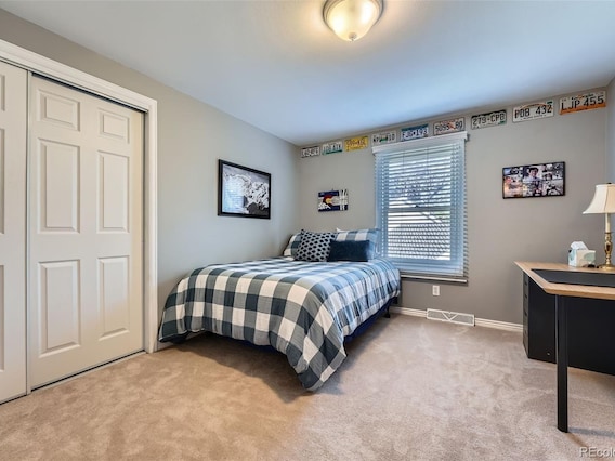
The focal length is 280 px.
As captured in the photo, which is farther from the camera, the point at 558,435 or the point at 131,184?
the point at 131,184

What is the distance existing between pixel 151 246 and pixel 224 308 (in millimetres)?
856

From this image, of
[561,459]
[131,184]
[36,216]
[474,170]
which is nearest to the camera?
[561,459]

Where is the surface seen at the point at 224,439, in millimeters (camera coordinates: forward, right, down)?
(1341, -399, 1005)

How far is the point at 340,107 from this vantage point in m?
2.93

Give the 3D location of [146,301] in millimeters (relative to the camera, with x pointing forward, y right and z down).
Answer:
(2368, -1372, 603)

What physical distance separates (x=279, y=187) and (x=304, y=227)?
72cm

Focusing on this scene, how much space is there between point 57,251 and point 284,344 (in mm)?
1647

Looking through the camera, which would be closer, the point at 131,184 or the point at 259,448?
the point at 259,448

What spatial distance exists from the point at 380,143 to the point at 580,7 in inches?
80.4

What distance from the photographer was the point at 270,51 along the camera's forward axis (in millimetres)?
2013

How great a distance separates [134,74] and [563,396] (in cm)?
349

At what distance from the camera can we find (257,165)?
348 centimetres

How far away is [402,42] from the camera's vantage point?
1928mm

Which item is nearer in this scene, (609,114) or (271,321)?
(271,321)

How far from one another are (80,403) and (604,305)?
349 centimetres

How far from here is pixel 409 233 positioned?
11.2ft

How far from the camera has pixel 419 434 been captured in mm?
1384

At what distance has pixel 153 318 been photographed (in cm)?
237

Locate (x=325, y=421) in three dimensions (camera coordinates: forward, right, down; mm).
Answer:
(1475, 92, 1002)

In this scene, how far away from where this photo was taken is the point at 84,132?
6.56 ft

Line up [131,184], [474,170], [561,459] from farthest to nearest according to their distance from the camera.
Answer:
[474,170] > [131,184] > [561,459]

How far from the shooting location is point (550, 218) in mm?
2732
